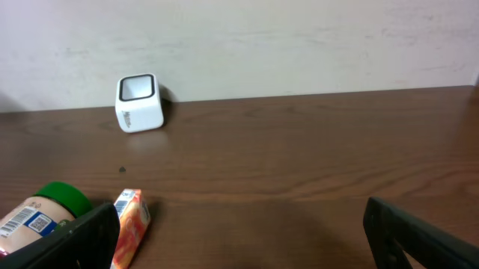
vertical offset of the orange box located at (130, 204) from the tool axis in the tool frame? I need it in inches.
Down: 4.1 inches
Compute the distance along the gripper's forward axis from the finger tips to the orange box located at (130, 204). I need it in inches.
5.1 inches
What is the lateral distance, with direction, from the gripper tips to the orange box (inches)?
Left: 4.5 inches
